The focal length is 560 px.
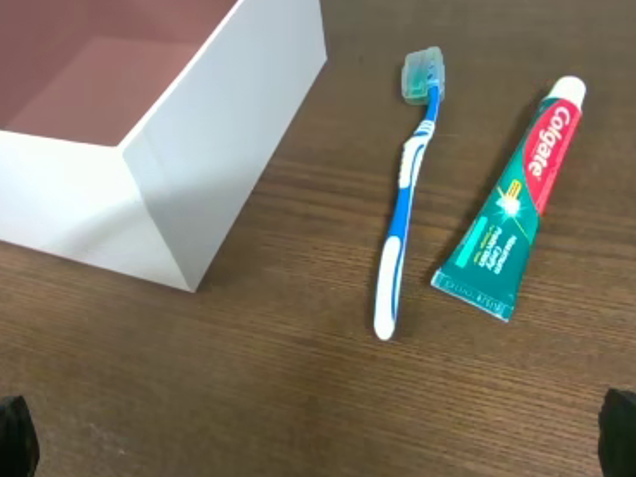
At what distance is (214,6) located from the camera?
1.188ft

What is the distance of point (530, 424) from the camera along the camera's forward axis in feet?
0.68

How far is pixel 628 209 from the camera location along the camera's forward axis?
26.2 cm

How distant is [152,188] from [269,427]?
0.10m

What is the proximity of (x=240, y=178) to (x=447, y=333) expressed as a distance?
0.416 feet

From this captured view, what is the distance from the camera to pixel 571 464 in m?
0.20

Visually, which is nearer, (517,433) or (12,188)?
(517,433)

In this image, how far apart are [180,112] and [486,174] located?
0.16 meters

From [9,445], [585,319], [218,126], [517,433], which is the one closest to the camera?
[9,445]

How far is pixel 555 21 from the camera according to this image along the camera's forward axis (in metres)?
0.36

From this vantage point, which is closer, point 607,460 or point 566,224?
point 607,460

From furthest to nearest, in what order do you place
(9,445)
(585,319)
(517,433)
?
(585,319)
(517,433)
(9,445)

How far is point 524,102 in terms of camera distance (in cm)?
31.6

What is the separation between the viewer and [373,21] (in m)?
0.39

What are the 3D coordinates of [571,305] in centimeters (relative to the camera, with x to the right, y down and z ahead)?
(10.5, 2.8, 23.5)

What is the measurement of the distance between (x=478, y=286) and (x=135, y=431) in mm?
152

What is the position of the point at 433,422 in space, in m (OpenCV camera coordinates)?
(0.043, 0.069, 0.213)

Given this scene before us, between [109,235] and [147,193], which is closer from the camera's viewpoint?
[147,193]

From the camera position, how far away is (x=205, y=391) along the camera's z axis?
0.23m

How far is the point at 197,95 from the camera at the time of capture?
232 millimetres

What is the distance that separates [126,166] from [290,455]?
12.2cm

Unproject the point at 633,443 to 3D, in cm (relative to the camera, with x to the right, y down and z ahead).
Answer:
(4.8, 3.1, 8.7)

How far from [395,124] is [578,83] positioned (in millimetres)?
97
